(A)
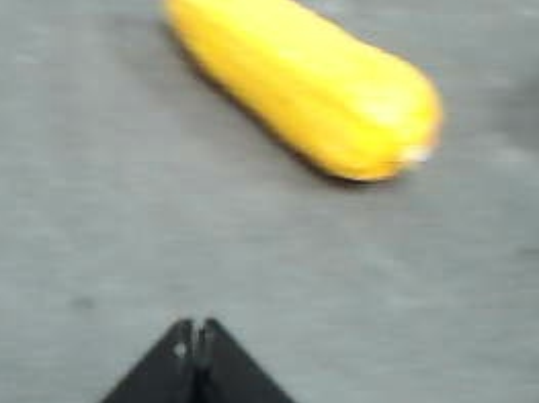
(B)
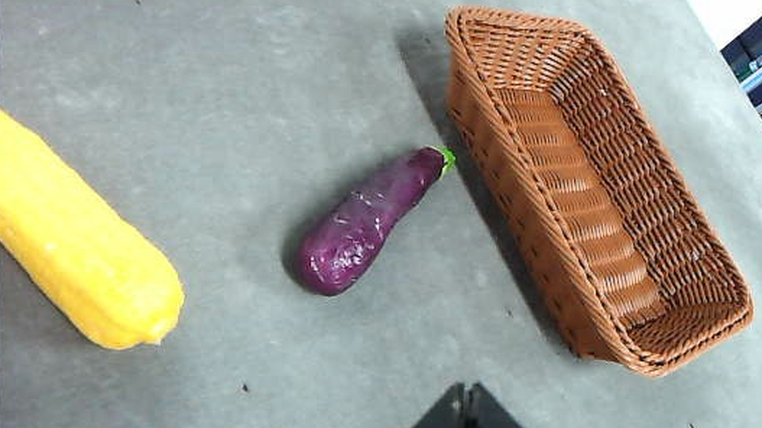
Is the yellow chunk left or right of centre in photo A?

Right

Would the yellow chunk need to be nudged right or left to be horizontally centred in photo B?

Right

